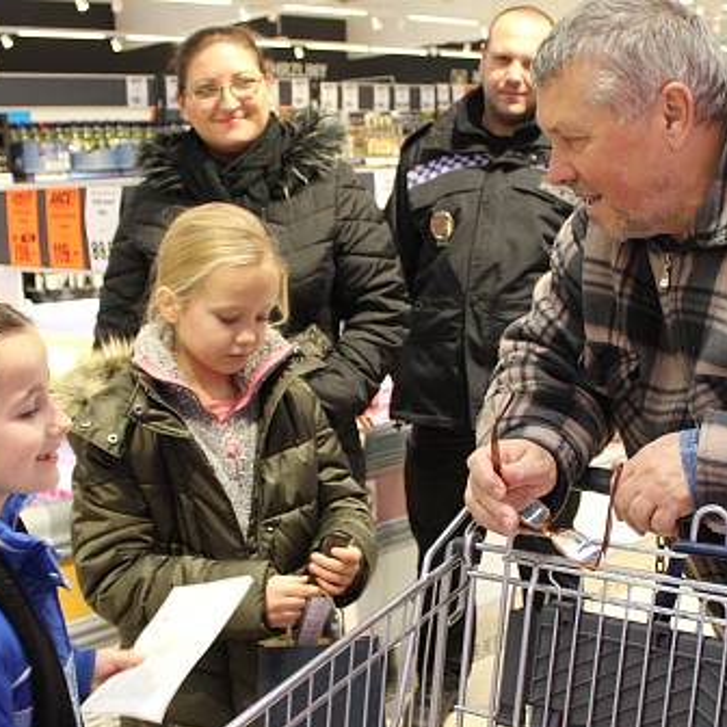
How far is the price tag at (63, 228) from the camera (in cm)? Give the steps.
Opposite edges: (62, 186), (67, 269)
Physical span ≈ 30.1 cm
Span in pixels = √((67 − 62)² + (269 − 186)²) = 83 px
Focal length ≈ 1270 px
Distance = focal length × physical span ÷ span in pixels = 1270 × 30.1 ÷ 83 = 460.6 cm
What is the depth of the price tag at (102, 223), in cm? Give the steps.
Opposite edges: (104, 184), (94, 273)
Physical span ≈ 30.9 cm
Span in pixels = √((104 − 94)² + (273 − 184)²) = 90 px
Distance = focal length × physical span ÷ span in pixels = 1270 × 30.9 ÷ 90 = 436.0 cm
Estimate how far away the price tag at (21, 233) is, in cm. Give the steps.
Opposite edges: (22, 188), (26, 269)
Physical span ≈ 30.7 cm
Span in pixels = √((26 − 22)² + (269 − 188)²) = 81 px
Distance = focal length × physical span ÷ span in pixels = 1270 × 30.7 ÷ 81 = 481.3 cm
